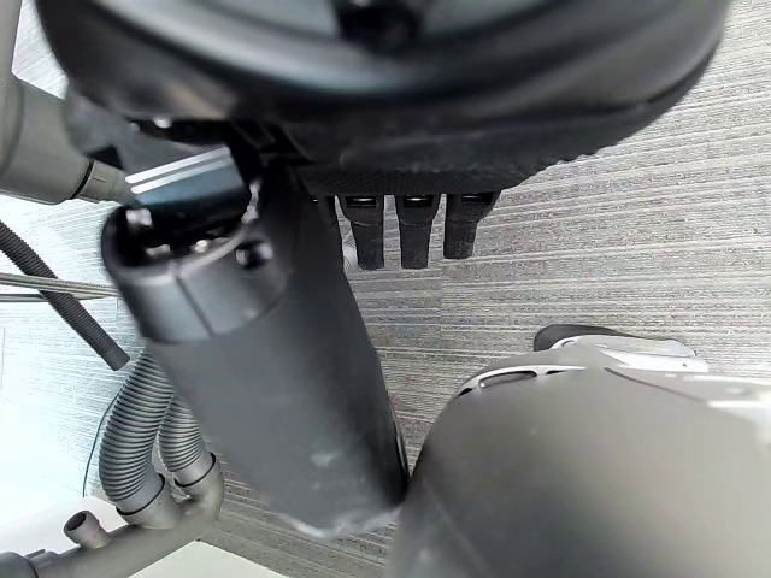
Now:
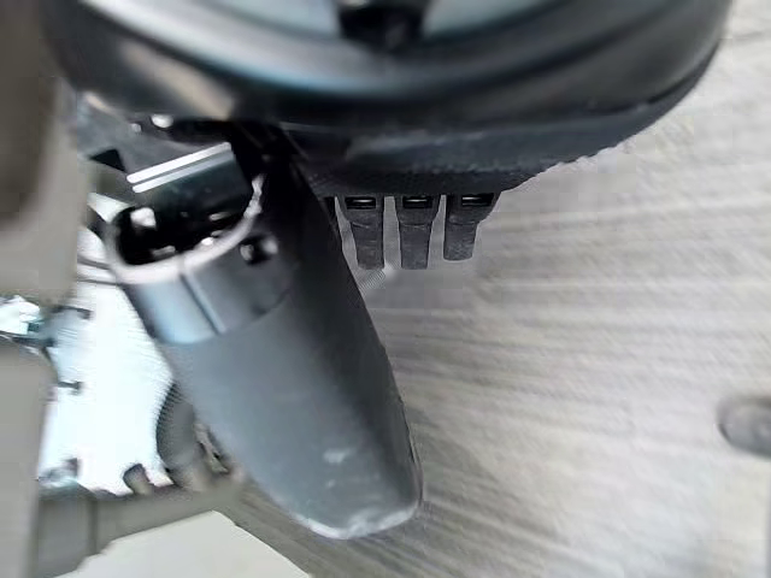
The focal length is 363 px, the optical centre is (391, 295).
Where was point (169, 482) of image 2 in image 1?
[125, 525]
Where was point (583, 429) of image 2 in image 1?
hidden
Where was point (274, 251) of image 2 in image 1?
on the gripper
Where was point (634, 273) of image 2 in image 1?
[589, 239]
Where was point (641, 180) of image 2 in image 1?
hidden
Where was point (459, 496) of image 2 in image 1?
hidden
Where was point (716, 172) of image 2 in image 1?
[659, 135]
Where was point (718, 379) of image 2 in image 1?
[671, 332]
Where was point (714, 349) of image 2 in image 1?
[666, 305]
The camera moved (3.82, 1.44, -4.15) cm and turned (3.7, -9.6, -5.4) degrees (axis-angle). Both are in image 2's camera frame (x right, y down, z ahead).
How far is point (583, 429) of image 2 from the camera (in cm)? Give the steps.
Same point in image 1: hidden, so can't triangulate
Estimated depth: about 57.8 cm
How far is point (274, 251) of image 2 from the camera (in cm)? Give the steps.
Same point in image 1: it moves with the camera, so can't triangulate
Estimated depth: about 5.6 cm
